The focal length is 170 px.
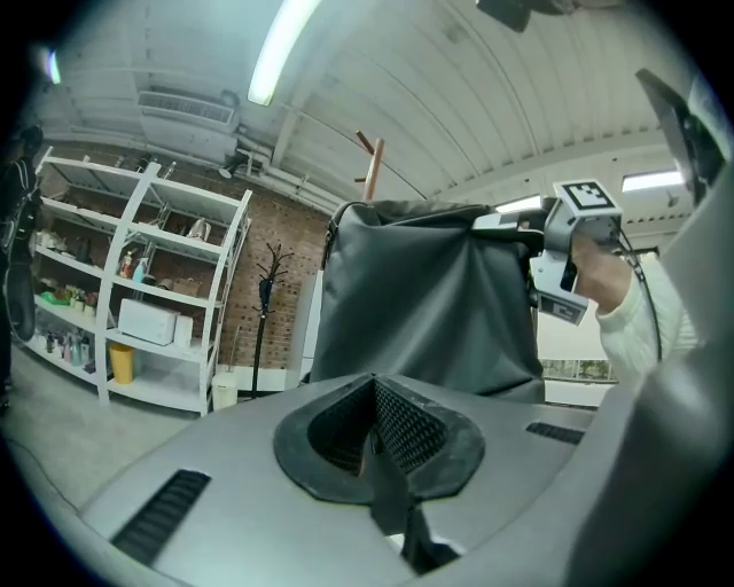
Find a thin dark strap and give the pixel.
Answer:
[390, 505]

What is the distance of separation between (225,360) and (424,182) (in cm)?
309.2

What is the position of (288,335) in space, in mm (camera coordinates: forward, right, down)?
(1923, -981, 517)

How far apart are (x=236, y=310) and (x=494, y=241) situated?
7.047 feet

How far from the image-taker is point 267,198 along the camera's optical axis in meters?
1.81

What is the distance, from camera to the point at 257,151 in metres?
1.35

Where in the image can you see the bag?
(424, 298)

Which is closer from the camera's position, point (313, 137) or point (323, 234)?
point (313, 137)

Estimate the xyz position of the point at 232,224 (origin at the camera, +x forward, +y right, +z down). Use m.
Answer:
(1.089, -1.080, -0.534)

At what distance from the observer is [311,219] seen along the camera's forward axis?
7.071 ft

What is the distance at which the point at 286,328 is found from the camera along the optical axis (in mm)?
1911

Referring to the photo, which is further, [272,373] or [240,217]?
[272,373]

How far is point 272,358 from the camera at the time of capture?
1777 mm

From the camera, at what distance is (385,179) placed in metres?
1.96

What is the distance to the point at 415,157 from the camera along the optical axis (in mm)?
1556

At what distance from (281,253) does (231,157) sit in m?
1.28

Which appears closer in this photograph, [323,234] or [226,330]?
[226,330]

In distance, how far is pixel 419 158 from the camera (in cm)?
156.3

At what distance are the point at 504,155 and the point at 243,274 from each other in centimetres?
303.9
